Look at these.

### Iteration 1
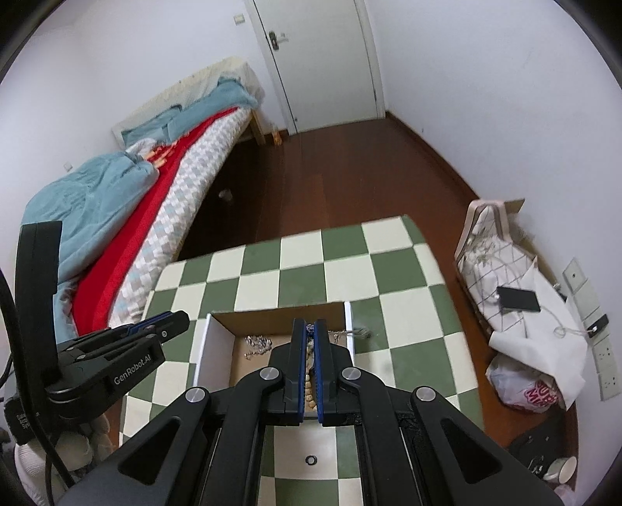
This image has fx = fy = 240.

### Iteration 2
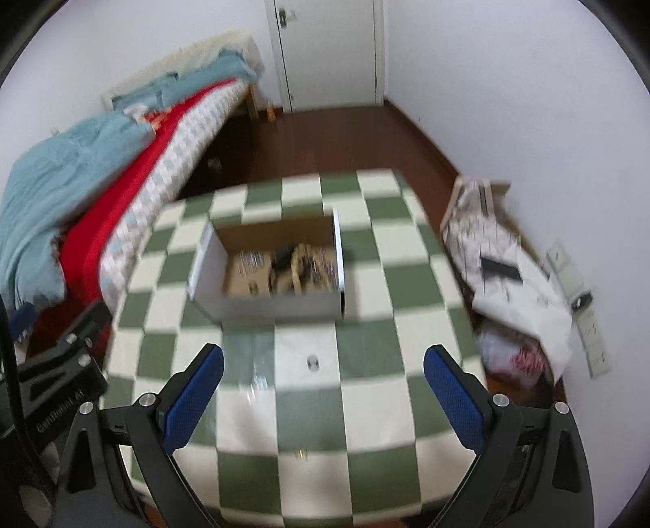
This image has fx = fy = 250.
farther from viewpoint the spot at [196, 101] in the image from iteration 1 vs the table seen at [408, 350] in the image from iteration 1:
the spot at [196, 101] in the image from iteration 1
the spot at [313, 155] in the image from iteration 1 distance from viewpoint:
165 centimetres
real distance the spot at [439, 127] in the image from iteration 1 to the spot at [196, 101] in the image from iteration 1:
191 centimetres
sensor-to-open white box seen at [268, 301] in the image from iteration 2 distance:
27 centimetres
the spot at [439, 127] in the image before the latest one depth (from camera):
109 centimetres
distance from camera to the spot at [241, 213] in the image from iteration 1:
138 centimetres
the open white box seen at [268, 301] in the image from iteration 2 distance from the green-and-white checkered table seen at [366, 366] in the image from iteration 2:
14 centimetres
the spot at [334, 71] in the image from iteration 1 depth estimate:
158 centimetres
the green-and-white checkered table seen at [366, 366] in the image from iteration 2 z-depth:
28 centimetres
